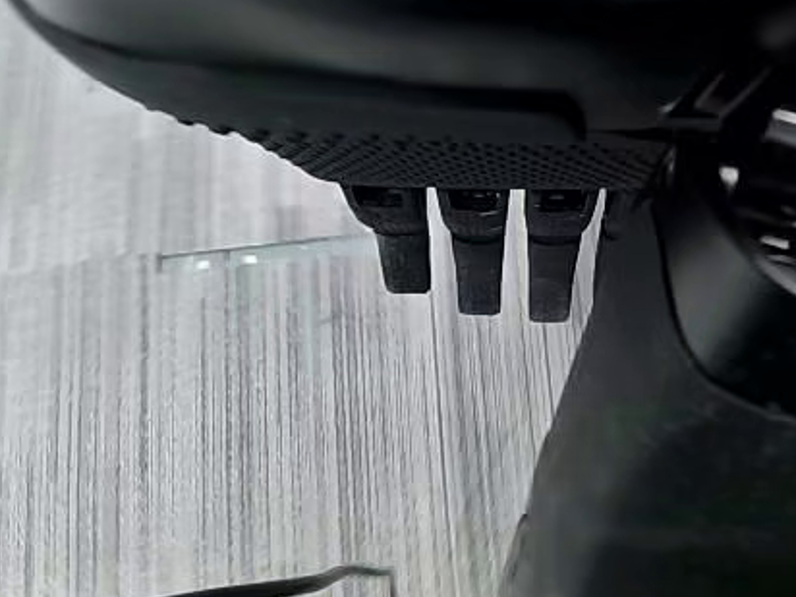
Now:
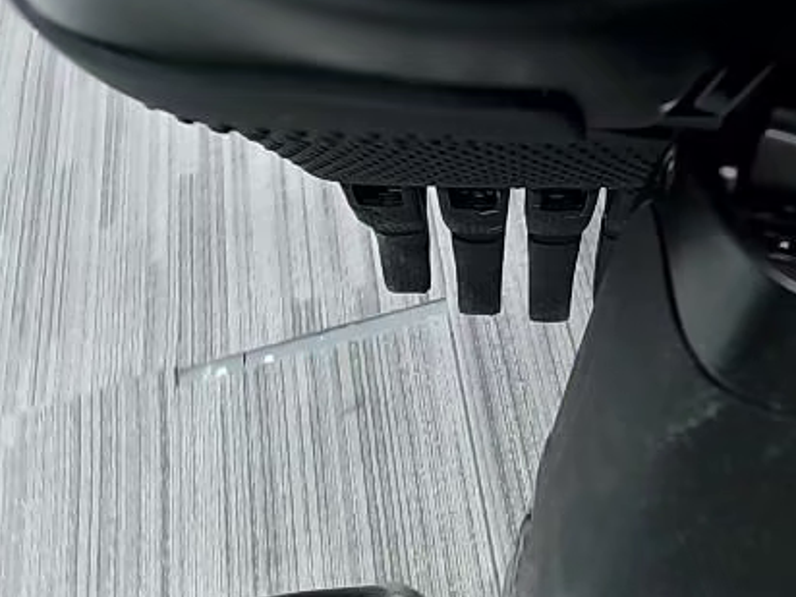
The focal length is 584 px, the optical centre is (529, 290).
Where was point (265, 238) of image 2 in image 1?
hidden
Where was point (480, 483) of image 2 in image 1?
[440, 406]
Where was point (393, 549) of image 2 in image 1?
[355, 451]
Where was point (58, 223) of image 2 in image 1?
[38, 82]
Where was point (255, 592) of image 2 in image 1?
[228, 471]
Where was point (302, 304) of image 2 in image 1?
[287, 209]
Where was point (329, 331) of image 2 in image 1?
[311, 241]
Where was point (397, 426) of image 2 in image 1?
[369, 341]
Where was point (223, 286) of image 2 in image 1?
[209, 179]
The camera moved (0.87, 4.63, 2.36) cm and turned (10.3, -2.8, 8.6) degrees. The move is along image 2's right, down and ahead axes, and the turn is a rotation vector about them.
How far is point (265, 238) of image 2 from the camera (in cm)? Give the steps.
Match in image 1: hidden, so can't triangulate
Depth ≈ 60.0 cm
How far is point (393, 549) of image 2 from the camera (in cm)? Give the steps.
Match in image 1: (355, 451)
Lens distortion: small
With the camera's turn undone = (355, 451) rotated by (-10.3, 2.8, -8.6) degrees = (410, 592)
Parallax in y = 592 - 549 = 43 px
Pixels from centre = 592 - 290 = 302 px
Depth = (focal length · move down - pixels from centre · move ahead) / parallax = (584 · 4.63 - 302 · 2.36) / 43 = (2703.92 - 712.72) / 43 = 1991.2 / 43 = 46.3 cm
